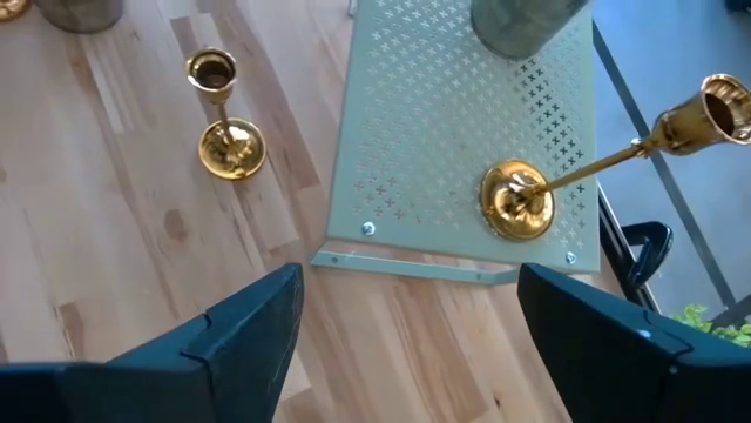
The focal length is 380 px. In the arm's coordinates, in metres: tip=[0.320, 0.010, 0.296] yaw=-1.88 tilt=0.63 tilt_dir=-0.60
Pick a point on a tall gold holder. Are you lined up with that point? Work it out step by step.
Tall gold holder: at (705, 122)
Spot straight below the gripper: (333, 297)
Offset right in the picture ≈ 0.125 m
Offset up in the picture ≈ 0.065 m
Picture right, in the arm's axes = (cos(yaw), sin(yaw)) = (cos(-1.88), sin(-1.88)) = (-0.304, -0.953)
Picture up, in the arm's axes = (-sin(yaw), cos(yaw)) = (0.953, -0.304)
Move = offset right × picture right + offset up × picture up = 0.125 × (-0.304, -0.953) + 0.065 × (0.953, -0.304) = (0.024, -0.139) m
Goal = tip + move = (0.320, 0.010) + (0.024, -0.139) = (0.344, -0.129) m
Length of the move = √(0.024² + (-0.139)²) = 0.141 m
Lined up (within 0.02 m)? 0.141 ≥ 0.02, so no
